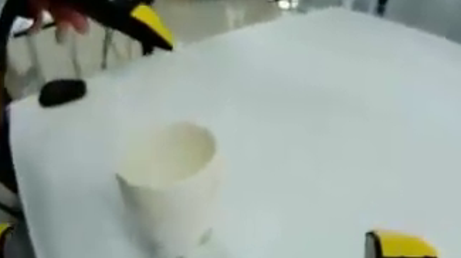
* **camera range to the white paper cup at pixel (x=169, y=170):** 20.6 cm
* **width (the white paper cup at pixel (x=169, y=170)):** 6.5 cm
